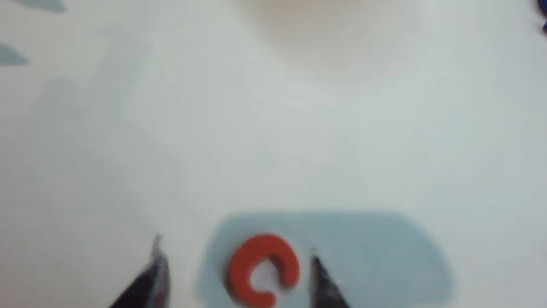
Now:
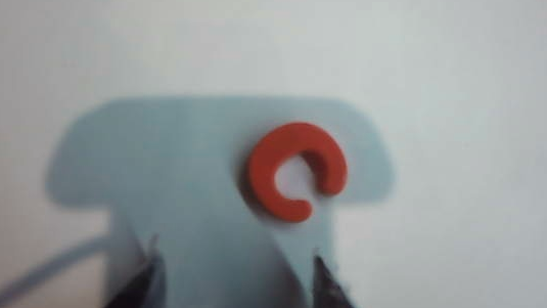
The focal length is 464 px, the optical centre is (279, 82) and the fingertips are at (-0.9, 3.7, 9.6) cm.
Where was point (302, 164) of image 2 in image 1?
[270, 265]
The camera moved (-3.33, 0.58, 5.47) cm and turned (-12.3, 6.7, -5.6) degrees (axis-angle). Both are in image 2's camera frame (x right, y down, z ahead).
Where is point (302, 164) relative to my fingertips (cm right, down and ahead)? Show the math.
In image 1: (270, 265)
Lens distortion: small
Corrected for the turn = (270, 265) rotated by (12.3, -6.7, 5.6) degrees = (205, 155)
Shift in x = 205 - 302 = -97 px
Pixels from centre = 205 - 279 = -74 px
Depth = (focal length * move right - pixels from centre * move ahead) / shift = (464 * (-3.33) - (-74) * 5.47) / (-97) = (-1545.12 - (-404.78)) / (-97) = -1140.34 / (-97) = 11.8 cm
Right of the camera = (x - centre x) * depth / focal length = (302 - 279) * 11.8 / 464 = 0.6 cm
Down from the camera = (y - centre y) * depth / focal length = (164 - 82) * 11.8 / 464 = 2.1 cm
Offset = (right, down, depth) - fingertips = (0.6, 2.1, 11.8) - (-0.9, 3.7, 9.6) = (1.5, -1.6, 2.2) cm
If I closed now, would that point be between the fingertips? no
